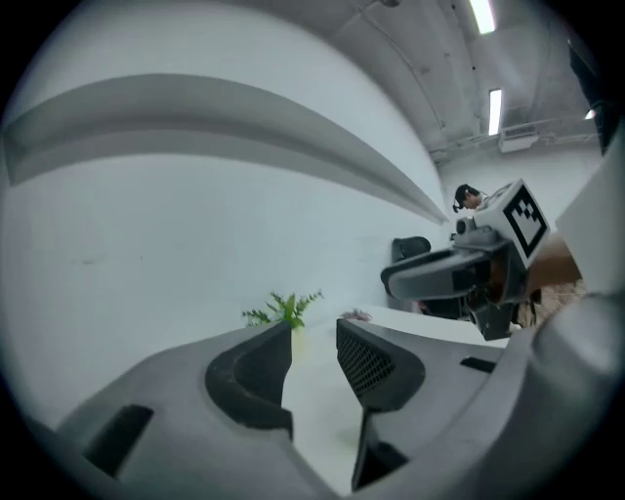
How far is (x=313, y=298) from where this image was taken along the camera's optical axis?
427 mm

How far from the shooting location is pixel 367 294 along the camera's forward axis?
2.295 feet

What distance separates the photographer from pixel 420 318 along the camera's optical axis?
16.39 inches

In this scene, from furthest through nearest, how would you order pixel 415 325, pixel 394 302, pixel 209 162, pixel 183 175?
pixel 394 302, pixel 415 325, pixel 209 162, pixel 183 175

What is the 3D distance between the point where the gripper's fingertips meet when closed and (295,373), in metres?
0.288

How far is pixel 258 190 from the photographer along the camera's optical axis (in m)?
0.427

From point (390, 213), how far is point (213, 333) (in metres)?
1.105

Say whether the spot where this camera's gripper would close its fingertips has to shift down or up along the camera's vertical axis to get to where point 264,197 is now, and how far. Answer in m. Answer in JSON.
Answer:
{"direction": "up", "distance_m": 0.216}

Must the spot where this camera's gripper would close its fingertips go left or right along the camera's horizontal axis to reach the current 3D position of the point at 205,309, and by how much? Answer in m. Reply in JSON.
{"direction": "left", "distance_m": 0.279}

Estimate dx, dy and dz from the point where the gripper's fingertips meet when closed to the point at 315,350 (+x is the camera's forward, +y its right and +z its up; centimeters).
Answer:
(25.1, 0.5, -22.6)

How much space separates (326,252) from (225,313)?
1.308 ft

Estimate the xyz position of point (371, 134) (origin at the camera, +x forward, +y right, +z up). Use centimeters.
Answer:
(59.6, 30.3, 57.7)

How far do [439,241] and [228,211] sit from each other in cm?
286.9

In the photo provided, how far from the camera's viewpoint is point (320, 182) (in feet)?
1.903

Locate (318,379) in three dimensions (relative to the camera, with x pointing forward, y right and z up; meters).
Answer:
(0.254, 0.017, -0.279)

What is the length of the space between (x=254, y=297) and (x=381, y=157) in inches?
33.22

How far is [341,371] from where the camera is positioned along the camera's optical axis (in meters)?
0.269

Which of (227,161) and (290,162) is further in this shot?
(290,162)

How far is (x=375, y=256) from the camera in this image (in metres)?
0.764

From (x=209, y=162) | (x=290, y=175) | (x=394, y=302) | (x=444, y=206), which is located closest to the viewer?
(x=209, y=162)

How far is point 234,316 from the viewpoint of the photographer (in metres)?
0.357

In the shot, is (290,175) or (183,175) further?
(290,175)

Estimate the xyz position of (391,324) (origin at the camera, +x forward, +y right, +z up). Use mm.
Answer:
(431, 270, -256)

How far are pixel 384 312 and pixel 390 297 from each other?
0.376 m

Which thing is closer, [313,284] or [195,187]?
[195,187]

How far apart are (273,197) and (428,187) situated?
1.673 meters

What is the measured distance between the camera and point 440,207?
5.784ft
